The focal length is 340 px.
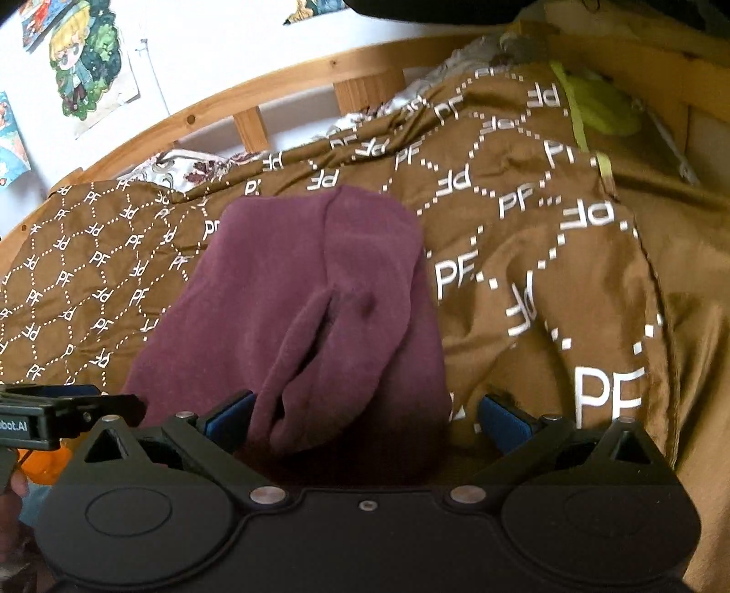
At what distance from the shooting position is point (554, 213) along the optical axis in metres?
0.170

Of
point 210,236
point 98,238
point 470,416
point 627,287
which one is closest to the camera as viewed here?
point 627,287

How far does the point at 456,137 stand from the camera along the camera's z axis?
0.283 metres

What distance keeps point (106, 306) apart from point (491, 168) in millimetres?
503

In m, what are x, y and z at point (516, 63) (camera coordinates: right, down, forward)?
(0.172, -0.295, 0.291)

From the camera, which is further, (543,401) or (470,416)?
(470,416)

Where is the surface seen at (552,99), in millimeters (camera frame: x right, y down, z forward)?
(171, -202, 238)

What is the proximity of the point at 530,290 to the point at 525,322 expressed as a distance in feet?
0.063

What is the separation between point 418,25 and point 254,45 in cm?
30.3

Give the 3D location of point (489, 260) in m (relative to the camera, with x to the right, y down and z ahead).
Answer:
(0.071, -0.032, 0.191)

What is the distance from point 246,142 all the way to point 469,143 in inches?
17.72

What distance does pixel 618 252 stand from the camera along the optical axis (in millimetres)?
129

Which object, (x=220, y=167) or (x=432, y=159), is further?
(x=220, y=167)

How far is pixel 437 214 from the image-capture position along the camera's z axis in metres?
0.263

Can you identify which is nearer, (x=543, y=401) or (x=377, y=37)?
(x=543, y=401)

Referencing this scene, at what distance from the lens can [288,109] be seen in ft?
1.721

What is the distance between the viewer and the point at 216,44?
0.452 metres

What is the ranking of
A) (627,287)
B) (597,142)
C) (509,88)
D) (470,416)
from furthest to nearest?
(509,88) → (597,142) → (470,416) → (627,287)

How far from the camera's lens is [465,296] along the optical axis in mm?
199

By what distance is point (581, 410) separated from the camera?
0.107 m

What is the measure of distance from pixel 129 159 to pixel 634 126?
850 millimetres

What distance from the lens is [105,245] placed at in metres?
0.432

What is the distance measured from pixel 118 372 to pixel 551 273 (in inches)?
15.62
